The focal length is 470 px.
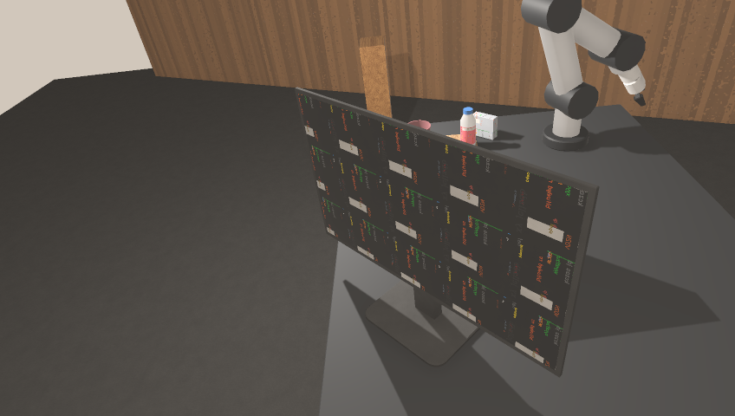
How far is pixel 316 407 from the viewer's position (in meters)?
1.904

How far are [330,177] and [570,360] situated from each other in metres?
0.600

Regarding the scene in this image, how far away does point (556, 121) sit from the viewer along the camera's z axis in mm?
1506

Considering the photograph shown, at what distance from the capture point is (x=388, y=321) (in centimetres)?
102.3

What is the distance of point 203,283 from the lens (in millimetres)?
2585

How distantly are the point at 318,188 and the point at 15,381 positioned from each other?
2.066 metres

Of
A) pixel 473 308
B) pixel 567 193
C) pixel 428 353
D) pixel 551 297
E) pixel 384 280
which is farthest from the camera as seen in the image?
pixel 384 280

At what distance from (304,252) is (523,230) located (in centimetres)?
210.7

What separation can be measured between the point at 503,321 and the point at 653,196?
735 mm

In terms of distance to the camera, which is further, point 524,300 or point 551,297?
point 524,300

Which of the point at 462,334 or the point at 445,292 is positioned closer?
the point at 445,292

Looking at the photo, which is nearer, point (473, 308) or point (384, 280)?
point (473, 308)

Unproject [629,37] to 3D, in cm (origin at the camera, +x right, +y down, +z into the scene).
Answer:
(76.0, -49.4, 137.2)

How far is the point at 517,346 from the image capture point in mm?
826

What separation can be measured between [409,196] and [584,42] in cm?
88.1

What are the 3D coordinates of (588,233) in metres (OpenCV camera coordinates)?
(0.282, 0.033, 0.606)

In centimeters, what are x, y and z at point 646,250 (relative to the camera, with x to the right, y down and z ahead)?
(65.7, 9.9, 111.5)

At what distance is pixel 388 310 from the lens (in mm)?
1047

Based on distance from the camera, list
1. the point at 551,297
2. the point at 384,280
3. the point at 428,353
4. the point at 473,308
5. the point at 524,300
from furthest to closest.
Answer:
the point at 384,280, the point at 428,353, the point at 473,308, the point at 524,300, the point at 551,297

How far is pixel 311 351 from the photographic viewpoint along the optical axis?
2132mm

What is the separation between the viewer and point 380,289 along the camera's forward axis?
1.117 meters

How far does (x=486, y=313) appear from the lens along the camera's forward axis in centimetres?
84.6

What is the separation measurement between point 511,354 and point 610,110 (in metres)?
1.150
